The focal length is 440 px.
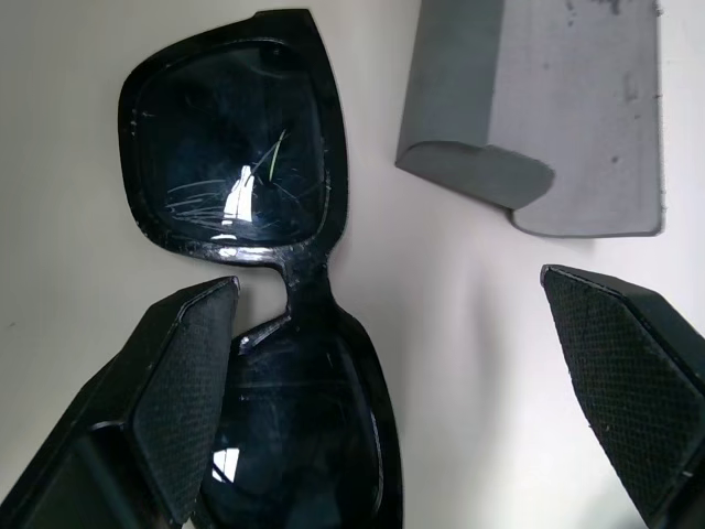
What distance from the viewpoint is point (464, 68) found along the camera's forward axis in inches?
5.26

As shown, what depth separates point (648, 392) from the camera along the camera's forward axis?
0.065m

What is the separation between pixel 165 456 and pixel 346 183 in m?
0.076

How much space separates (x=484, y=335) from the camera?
0.508ft

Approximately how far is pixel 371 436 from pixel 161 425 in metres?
0.056

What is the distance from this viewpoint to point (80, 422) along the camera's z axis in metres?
0.056

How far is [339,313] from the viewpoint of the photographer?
4.39 inches

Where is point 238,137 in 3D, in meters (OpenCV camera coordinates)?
(-0.026, -0.031, 0.105)

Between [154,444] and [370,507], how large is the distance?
2.50 inches

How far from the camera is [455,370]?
145 millimetres

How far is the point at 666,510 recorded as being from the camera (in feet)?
0.206

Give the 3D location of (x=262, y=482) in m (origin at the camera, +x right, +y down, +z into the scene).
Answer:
(-0.018, 0.049, 0.096)

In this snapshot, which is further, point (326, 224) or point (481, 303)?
point (481, 303)

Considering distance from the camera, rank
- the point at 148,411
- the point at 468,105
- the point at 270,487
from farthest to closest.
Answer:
the point at 468,105 → the point at 270,487 → the point at 148,411

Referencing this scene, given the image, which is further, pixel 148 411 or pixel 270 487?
pixel 270 487

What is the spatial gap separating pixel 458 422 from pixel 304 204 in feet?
0.291

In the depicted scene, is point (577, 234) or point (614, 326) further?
point (577, 234)

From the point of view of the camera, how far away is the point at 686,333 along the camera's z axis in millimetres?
65

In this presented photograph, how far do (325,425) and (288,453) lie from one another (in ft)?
0.034

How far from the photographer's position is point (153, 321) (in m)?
0.071

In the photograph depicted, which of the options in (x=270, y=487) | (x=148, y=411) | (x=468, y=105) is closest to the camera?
(x=148, y=411)

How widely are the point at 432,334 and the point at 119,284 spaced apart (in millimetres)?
94

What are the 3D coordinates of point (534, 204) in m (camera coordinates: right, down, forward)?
(0.077, -0.024, 0.174)
